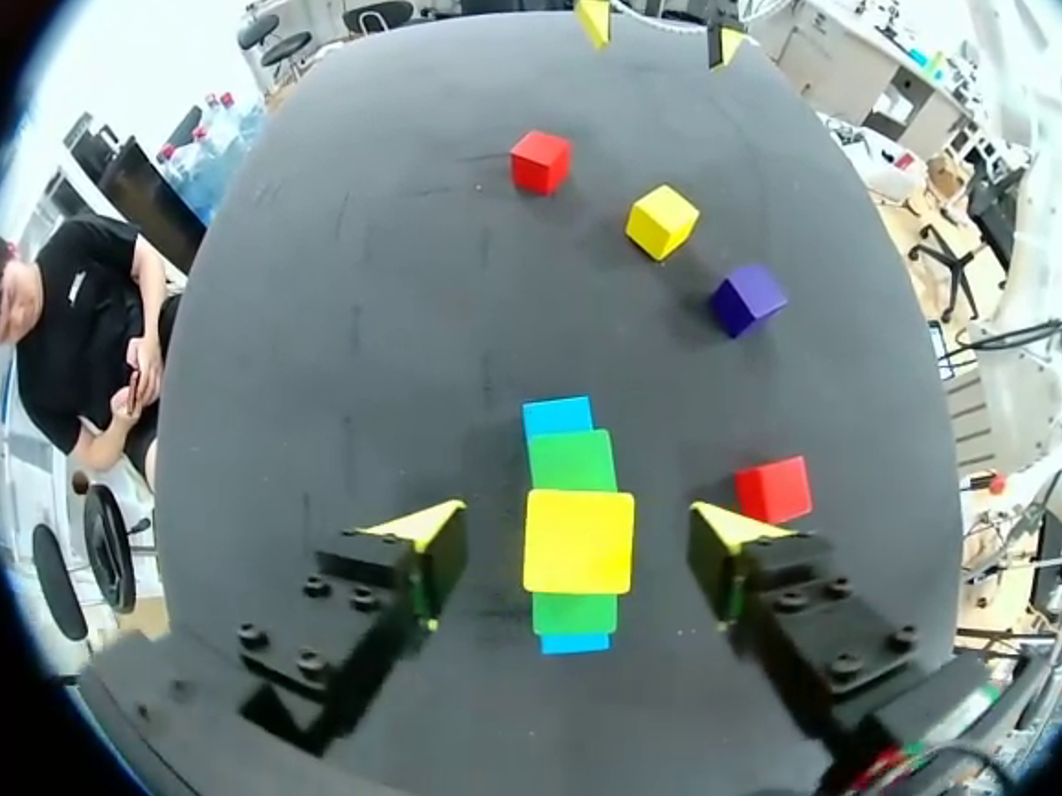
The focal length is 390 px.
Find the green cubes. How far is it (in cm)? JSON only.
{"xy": [572, 460], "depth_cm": 13.9}
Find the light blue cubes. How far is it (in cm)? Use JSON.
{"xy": [559, 418], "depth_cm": 17.4}
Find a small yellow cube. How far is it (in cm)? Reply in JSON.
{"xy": [577, 543], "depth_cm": 10.2}
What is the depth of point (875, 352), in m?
0.235
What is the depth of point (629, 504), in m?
0.106
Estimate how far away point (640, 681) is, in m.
0.157
